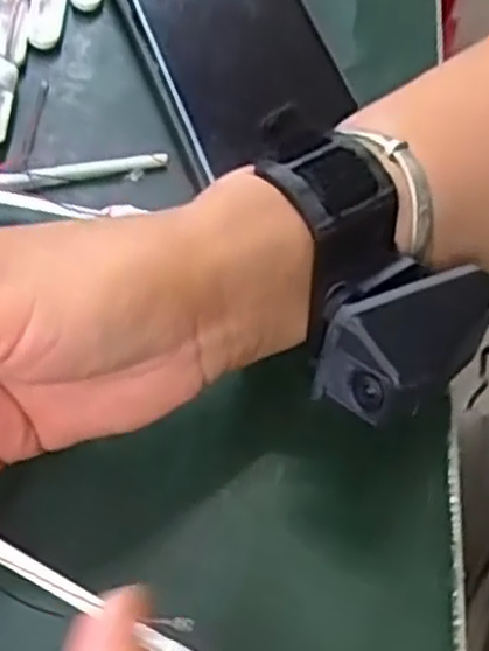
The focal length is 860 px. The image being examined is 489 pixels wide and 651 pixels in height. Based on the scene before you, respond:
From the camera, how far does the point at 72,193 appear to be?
34.5 centimetres

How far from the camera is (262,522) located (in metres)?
0.28

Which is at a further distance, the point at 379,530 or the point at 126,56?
the point at 126,56

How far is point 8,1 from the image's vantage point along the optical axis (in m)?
0.39

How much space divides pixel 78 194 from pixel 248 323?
12.4 centimetres

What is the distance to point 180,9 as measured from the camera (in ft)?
1.26

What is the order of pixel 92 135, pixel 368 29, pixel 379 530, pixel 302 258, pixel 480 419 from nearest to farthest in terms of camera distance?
pixel 302 258 → pixel 379 530 → pixel 92 135 → pixel 368 29 → pixel 480 419

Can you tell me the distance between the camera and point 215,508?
286mm

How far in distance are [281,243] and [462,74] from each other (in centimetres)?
11.7

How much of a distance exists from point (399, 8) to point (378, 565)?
25.8cm

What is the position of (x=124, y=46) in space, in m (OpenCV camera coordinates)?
(-0.053, -0.119, 0.389)

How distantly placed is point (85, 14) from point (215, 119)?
9.0 centimetres

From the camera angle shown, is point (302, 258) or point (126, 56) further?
point (126, 56)

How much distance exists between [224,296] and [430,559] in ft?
0.39

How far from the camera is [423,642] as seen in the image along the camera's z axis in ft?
0.89

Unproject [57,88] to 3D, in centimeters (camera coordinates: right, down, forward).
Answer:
(-8.0, -10.0, 37.9)

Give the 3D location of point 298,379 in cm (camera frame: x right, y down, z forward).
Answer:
(1.9, 2.0, 31.5)

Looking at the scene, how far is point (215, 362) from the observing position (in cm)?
25.5

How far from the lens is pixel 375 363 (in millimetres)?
242

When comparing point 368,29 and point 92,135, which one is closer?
point 92,135

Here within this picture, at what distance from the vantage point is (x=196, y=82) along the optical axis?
36.9 cm

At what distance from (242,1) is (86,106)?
81mm

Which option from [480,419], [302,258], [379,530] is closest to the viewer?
[302,258]
